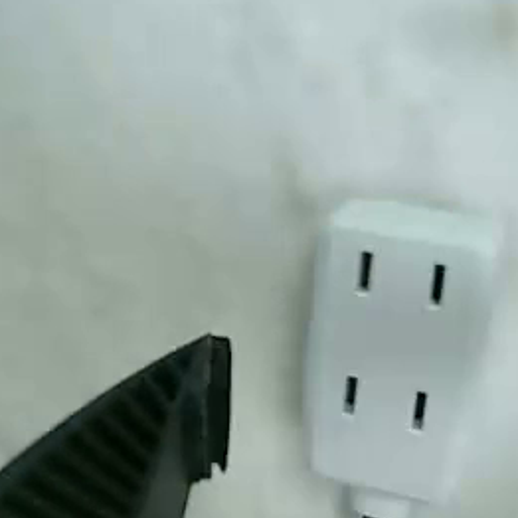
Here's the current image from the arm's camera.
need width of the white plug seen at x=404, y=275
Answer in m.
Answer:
Close to 0.032 m.
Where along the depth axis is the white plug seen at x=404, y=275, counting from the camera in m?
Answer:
Maybe 0.161 m.
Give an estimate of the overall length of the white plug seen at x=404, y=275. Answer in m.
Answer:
close to 0.062 m
